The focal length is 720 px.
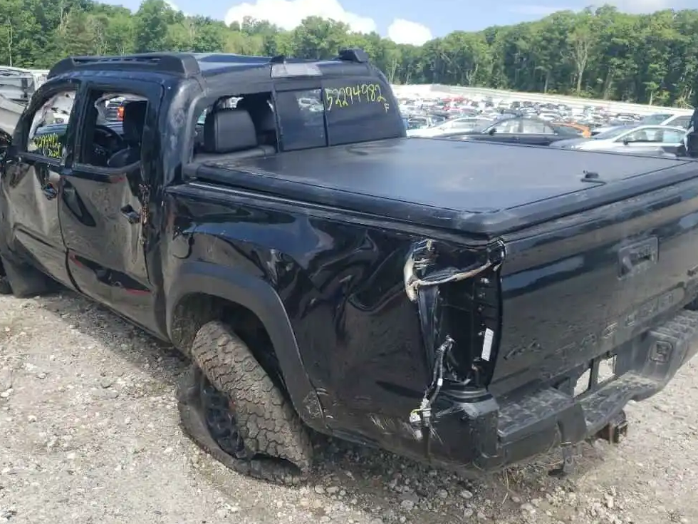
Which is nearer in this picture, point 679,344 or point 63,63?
point 679,344

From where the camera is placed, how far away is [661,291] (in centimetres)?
332

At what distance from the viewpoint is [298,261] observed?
2.80m

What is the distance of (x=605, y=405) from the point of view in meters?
3.07

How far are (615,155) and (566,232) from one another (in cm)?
162

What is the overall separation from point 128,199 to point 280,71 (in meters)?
1.12

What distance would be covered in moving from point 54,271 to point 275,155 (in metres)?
1.96

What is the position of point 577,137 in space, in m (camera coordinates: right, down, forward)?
(5.67, -3.07, 18.43)

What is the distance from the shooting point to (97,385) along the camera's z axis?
14.5ft

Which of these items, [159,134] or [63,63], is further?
[63,63]

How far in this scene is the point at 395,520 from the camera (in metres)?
3.19

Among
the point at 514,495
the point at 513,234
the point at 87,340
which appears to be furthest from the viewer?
the point at 87,340

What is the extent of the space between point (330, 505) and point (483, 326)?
1352 mm

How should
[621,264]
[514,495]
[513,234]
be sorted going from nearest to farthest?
[513,234] < [621,264] < [514,495]

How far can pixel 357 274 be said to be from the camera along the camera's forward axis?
2603mm

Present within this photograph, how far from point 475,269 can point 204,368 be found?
1.58 m

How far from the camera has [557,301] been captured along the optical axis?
262 centimetres

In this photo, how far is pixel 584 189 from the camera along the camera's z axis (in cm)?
284

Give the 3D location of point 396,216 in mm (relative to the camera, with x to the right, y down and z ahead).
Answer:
(164, -158, 2539)

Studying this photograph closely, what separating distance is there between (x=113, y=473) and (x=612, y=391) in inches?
92.8

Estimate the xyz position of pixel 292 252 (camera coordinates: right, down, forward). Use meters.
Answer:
(-0.22, -0.04, 2.82)

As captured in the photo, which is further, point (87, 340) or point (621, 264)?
point (87, 340)

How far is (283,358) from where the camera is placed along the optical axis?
9.69 ft
